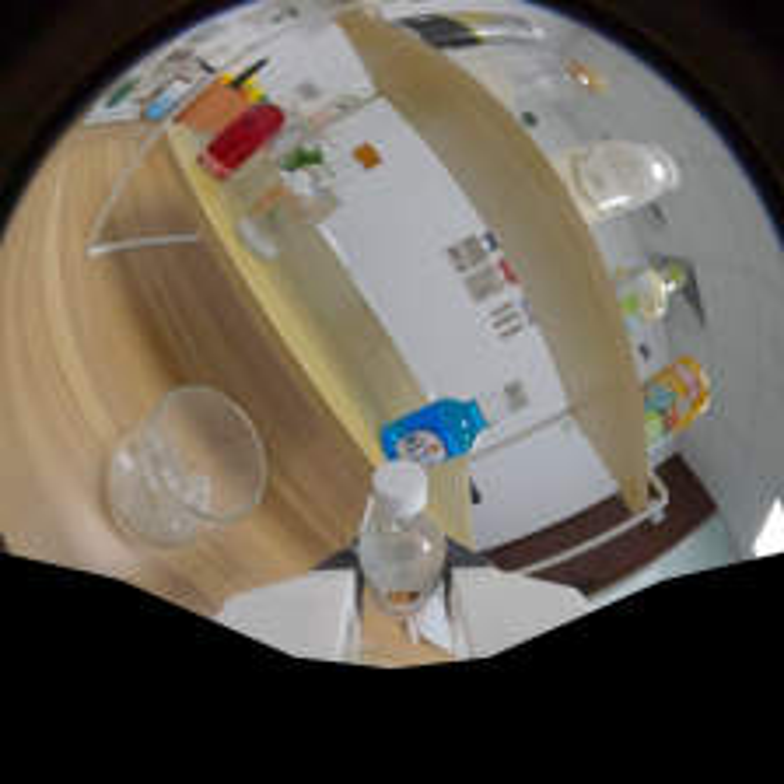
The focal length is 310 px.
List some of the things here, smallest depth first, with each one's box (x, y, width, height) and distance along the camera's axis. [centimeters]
1. wooden shelf: [336, 10, 312, 504], 15.8 cm
2. clear drinking glass: [105, 385, 161, 161], 16.2 cm
3. blue bottle: [382, 382, 146, 87], 18.7 cm
4. wooden shelf: [164, 122, 308, 424], 19.8 cm

